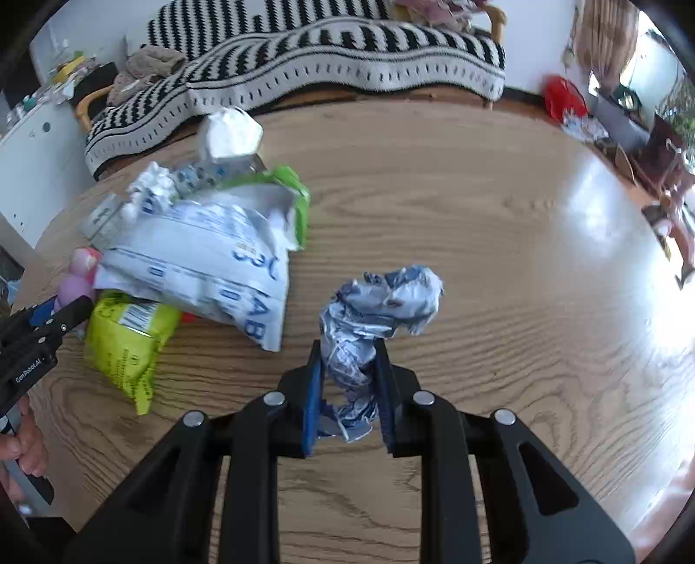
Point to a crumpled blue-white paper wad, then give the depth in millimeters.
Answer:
[373,313], 113 millimeters

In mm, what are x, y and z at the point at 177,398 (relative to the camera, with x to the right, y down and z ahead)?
(-109, 73, 131)

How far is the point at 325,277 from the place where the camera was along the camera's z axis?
166 millimetres

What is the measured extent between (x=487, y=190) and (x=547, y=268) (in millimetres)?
84

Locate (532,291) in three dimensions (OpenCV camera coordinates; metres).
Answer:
(0.125, 0.005, 0.150)

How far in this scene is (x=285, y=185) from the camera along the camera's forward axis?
153mm

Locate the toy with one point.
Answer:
[78,278]

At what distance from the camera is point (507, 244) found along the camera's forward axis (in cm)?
16.9

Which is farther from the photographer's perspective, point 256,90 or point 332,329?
point 256,90

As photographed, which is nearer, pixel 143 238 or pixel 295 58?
pixel 143 238

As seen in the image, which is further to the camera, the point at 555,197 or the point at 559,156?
the point at 559,156

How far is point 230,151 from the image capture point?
217 millimetres

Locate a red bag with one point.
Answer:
[562, 98]

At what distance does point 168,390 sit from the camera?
13.4 cm

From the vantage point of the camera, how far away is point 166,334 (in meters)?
0.139

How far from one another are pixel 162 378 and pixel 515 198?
0.309m

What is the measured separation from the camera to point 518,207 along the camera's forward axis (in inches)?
7.35

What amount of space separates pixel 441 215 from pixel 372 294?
106 mm

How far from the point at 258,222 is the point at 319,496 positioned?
0.153 meters

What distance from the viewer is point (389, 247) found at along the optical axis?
174mm
